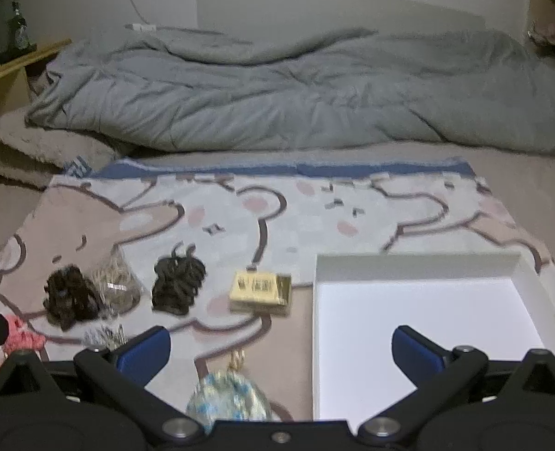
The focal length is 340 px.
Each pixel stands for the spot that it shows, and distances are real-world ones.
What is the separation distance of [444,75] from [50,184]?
1.17 m

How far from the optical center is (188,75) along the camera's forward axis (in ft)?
2.96

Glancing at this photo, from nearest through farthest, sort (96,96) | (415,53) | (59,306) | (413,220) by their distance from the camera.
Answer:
(59,306)
(413,220)
(96,96)
(415,53)

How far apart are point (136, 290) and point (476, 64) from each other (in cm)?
122.1

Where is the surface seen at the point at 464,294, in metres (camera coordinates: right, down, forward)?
(0.262, 0.094, 0.423)

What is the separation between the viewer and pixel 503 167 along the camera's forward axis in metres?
0.74

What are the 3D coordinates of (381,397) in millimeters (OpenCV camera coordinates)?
(109, 180, 317)

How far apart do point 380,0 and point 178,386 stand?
1364 millimetres

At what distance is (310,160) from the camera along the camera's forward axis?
784mm

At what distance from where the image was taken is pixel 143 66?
2.890 feet

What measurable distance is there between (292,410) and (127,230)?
1.392ft

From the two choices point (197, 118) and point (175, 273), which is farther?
point (197, 118)

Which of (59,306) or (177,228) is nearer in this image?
(59,306)

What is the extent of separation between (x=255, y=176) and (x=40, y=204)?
0.47 metres

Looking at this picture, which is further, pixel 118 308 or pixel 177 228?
pixel 177 228

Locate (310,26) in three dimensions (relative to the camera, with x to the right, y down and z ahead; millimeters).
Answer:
(122, -756, 1141)

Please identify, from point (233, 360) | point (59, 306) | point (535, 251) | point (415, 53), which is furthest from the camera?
point (415, 53)

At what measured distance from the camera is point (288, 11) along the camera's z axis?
110.9 cm

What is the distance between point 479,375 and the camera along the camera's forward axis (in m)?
0.07

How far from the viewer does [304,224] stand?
570 millimetres

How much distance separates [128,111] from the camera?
2.472 feet

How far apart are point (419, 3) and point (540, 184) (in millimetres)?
861

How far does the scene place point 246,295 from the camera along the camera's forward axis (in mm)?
418
